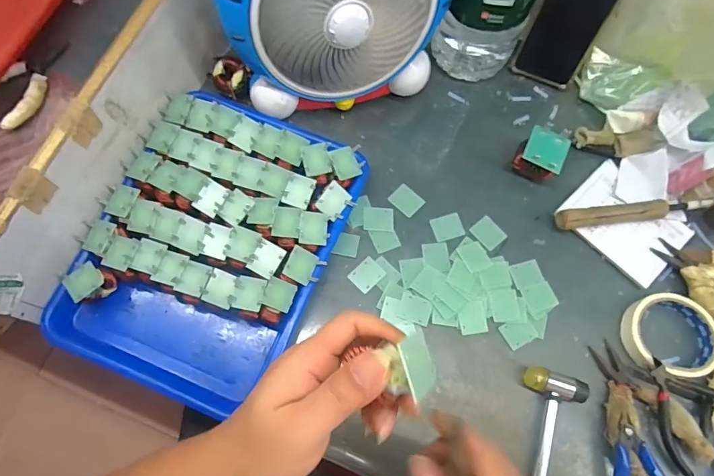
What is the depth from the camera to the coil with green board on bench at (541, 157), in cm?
51.6
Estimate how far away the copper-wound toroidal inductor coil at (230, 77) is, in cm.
54.4
